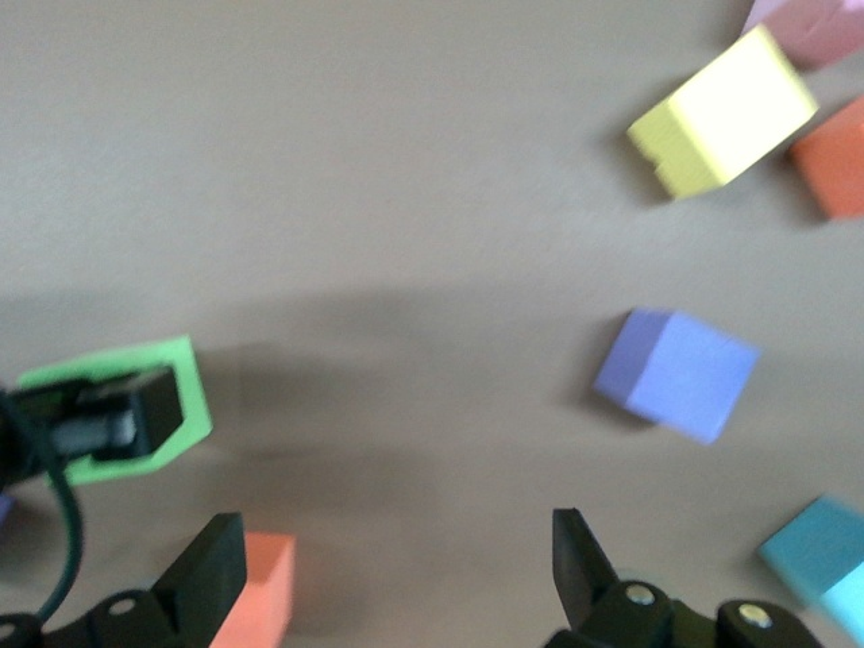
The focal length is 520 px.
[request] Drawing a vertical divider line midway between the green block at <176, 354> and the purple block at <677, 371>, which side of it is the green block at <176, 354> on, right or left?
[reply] Left.
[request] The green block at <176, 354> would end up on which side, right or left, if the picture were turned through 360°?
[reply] Left.
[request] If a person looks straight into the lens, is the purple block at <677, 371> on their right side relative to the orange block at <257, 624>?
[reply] No.
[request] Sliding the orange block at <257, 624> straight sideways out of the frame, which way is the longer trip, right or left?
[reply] Right.
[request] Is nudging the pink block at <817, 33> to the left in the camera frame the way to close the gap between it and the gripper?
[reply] Yes.
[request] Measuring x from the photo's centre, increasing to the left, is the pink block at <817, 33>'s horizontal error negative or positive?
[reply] Negative.
